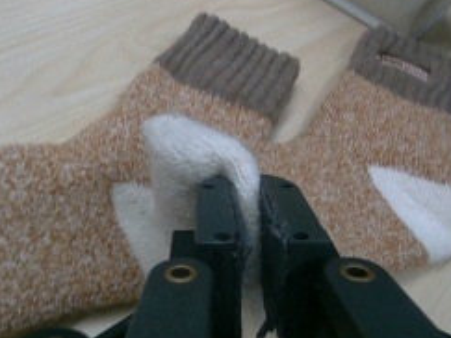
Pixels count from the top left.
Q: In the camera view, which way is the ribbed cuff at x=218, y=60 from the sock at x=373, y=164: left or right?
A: left
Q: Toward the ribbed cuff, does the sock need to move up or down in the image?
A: up
